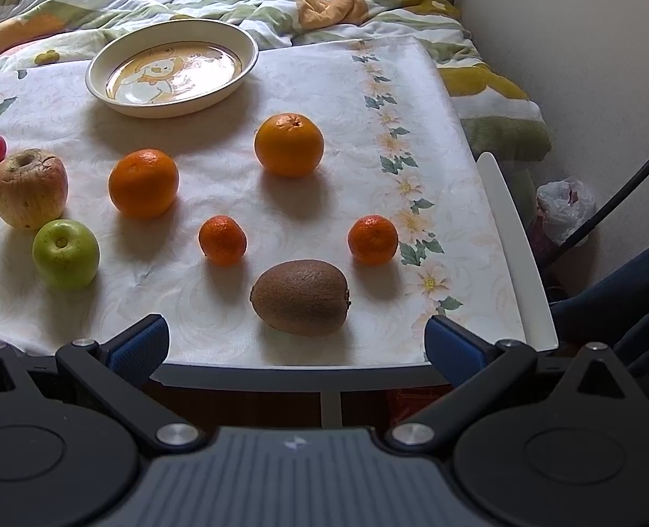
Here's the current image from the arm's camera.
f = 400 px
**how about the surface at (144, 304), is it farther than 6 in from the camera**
yes

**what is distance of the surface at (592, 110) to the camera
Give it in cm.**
67.2 cm

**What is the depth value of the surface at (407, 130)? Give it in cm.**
38.6 cm

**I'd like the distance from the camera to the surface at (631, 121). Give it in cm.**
56.6 cm

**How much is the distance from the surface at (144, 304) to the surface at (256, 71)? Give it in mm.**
295 mm

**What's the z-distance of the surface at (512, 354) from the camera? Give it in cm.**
8.5 cm

